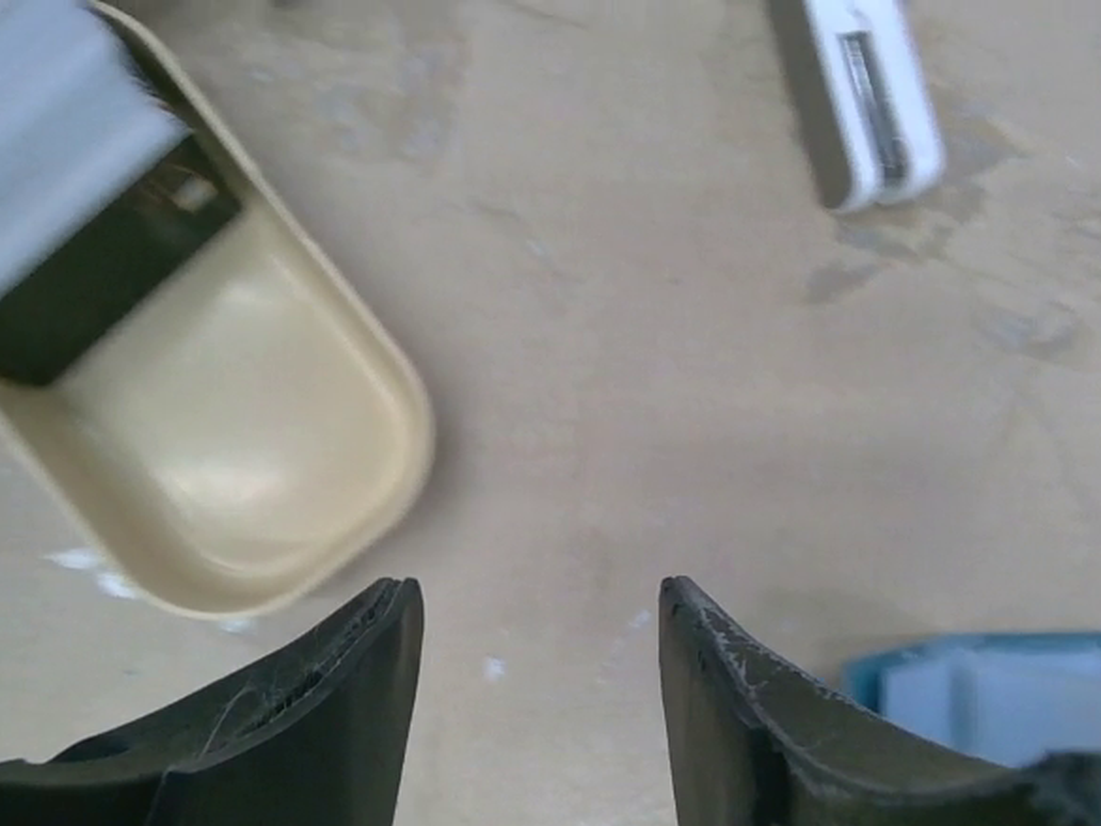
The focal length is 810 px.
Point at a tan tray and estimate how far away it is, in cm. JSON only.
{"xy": [226, 443], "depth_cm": 27.1}
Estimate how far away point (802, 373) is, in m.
0.307
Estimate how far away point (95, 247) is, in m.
0.229
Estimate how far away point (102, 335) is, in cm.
25.9
